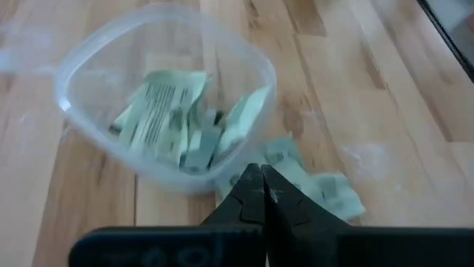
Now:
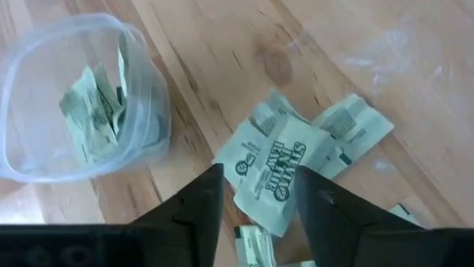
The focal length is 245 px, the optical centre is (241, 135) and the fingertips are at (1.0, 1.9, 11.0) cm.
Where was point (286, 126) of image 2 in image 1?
[290, 166]
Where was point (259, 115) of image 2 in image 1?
[271, 148]
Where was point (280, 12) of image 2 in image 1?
[309, 89]
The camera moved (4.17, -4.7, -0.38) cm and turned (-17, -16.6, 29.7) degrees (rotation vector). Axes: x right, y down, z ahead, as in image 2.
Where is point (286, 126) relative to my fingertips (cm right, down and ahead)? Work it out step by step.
In image 1: (290, 166)
Lens distortion: small
Corrected for the turn = (290, 166) rotated by (17, 16.6, -29.7) degrees = (361, 42)
Shift in y = 42 - 126 = -84 px
Pixels from centre = 42 - 135 = -93 px
Depth = (focal length * move down - pixels from centre * move ahead) / shift = (245 * (-4.7) - (-93) * (-0.38)) / (-84) = (-1151.5 - 35.34) / (-84) = -1186.84 / (-84) = 14.1 cm
Right of the camera = (x - centre x) * depth / focal length = (286 - 241) * 14.1 / 245 = 2.6 cm
Down from the camera = (y - centre y) * depth / focal length = (126 - 135) * 14.1 / 245 = -0.5 cm
Offset = (right, down, depth) - fingertips = (2.6, -0.5, 14.1) - (1.0, 1.9, 11.0) = (1.6, -2.4, 3.1) cm
Would closing now pinch that exact spot? no
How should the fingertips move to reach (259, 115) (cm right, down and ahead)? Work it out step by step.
In image 1: (271, 148)
Lens distortion: small
Corrected for the turn = (271, 148) rotated by (17, 16.6, -29.7) degrees = (331, 36)
Shift in y = 36 - 115 = -79 px
Pixels from centre = 36 - 135 = -99 px
Depth = (focal length * move down - pixels from centre * move ahead) / shift = (245 * (-4.7) - (-99) * (-0.38)) / (-79) = (-1151.5 - 37.62) / (-79) = -1189.12 / (-79) = 15.1 cm
Right of the camera = (x - centre x) * depth / focal length = (259 - 241) * 15.1 / 245 = 1.1 cm
Down from the camera = (y - centre y) * depth / focal length = (115 - 135) * 15.1 / 245 = -1.2 cm
Offset = (right, down, depth) - fingertips = (1.1, -1.2, 15.1) - (1.0, 1.9, 11.0) = (0.1, -3.1, 4.1) cm
Would closing now pinch that exact spot? no
